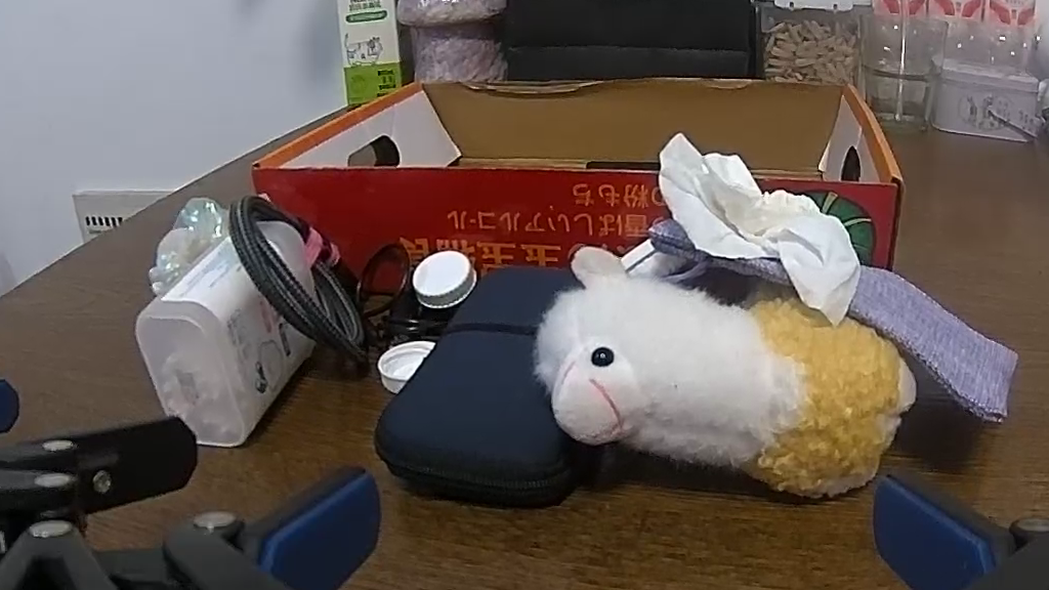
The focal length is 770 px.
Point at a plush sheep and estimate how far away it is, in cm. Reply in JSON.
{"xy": [779, 394], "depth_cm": 22.2}
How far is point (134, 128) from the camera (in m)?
1.090
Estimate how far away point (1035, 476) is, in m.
0.249
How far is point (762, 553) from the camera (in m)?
0.227
